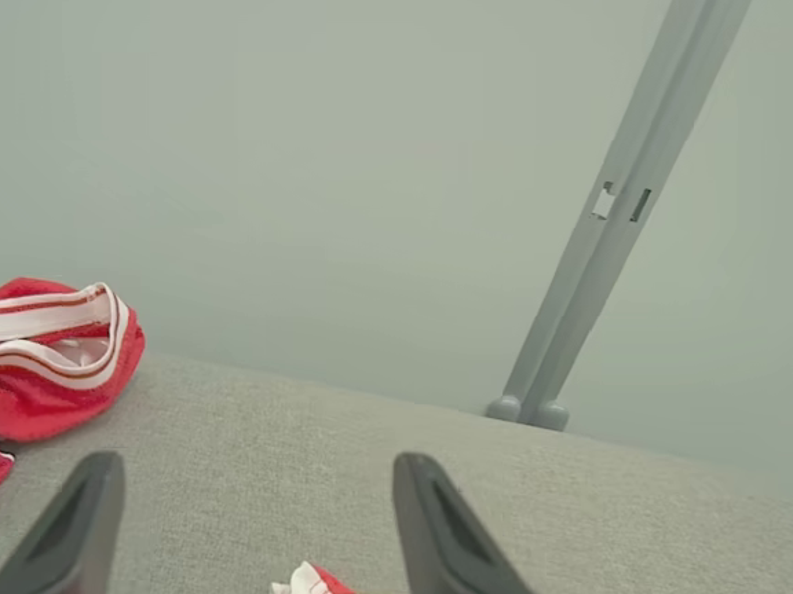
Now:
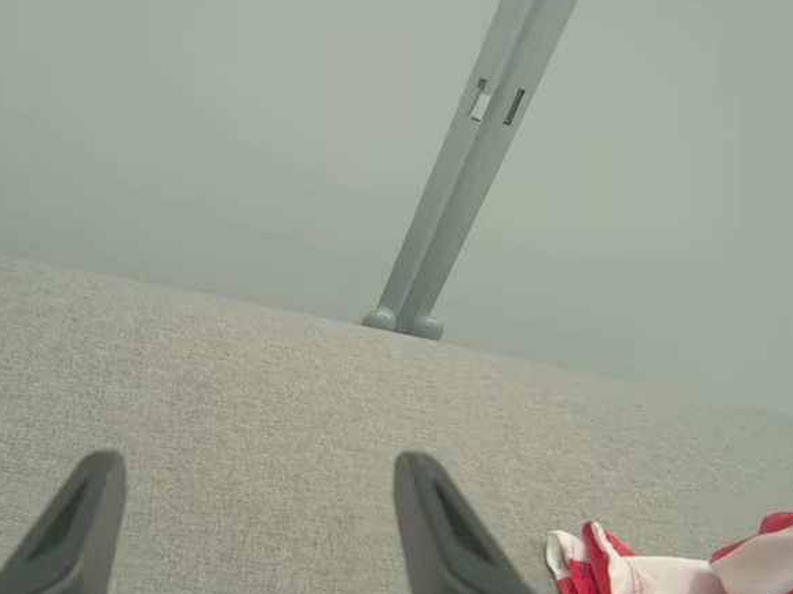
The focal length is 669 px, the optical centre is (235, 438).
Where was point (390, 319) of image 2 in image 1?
[515, 406]
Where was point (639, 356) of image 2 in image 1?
[778, 445]
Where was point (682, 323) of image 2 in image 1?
out of view
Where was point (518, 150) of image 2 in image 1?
[645, 246]
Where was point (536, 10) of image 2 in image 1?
[661, 118]
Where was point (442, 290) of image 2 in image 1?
[567, 378]
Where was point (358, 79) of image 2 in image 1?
[486, 186]
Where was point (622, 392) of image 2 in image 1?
[769, 489]
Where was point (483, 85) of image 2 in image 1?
[609, 187]
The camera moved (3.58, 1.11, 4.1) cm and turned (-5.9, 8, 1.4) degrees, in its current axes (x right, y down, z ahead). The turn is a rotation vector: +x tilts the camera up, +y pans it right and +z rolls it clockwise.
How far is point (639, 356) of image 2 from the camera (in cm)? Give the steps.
Match in image 1: (778, 445)
Lens distortion: too large to triangulate
Depth by eye ~ 81.9 cm
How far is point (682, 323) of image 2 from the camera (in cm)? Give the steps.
Match in image 1: out of view, so can't triangulate
Depth by eye ~ 79.2 cm
